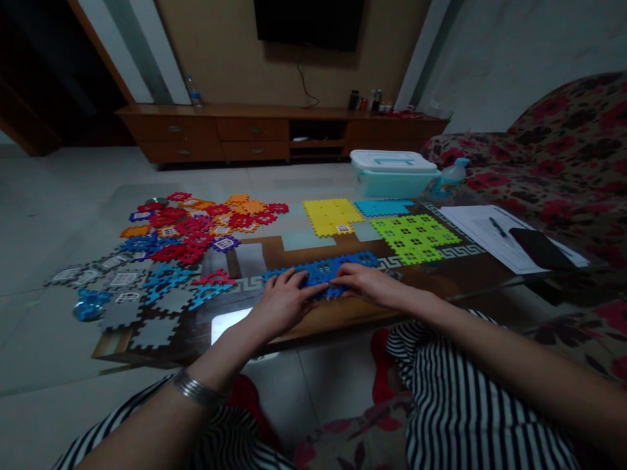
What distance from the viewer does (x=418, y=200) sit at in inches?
27.19

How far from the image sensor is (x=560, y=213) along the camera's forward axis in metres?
0.784

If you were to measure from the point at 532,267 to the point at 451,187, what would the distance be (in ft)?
1.135

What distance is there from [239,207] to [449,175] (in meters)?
0.621

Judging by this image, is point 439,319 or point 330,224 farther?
point 330,224

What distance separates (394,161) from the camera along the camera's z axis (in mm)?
647

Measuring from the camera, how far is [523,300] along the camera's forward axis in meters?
0.870

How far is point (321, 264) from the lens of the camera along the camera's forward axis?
0.431 m

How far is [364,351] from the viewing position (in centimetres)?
65.0

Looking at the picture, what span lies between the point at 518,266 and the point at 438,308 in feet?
1.177

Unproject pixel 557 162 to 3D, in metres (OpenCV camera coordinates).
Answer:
(1.423, -0.561, 1.134)

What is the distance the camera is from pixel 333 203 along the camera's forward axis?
618 millimetres

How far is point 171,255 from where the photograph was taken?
40.7cm

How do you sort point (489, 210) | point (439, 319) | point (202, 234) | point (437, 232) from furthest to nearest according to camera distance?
point (489, 210) → point (437, 232) → point (202, 234) → point (439, 319)

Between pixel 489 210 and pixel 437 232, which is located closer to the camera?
pixel 437 232

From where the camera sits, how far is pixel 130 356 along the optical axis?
1.182ft

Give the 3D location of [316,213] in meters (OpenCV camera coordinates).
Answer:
(0.007, -0.079, 0.578)

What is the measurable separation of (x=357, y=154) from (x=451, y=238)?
444 millimetres

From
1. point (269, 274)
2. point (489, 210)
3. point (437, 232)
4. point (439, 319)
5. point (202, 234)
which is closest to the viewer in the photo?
point (439, 319)

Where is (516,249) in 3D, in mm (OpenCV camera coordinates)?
(517, 50, 508)

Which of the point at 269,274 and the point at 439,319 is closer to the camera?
the point at 439,319

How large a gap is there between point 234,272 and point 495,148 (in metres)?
1.551

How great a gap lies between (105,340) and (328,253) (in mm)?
659
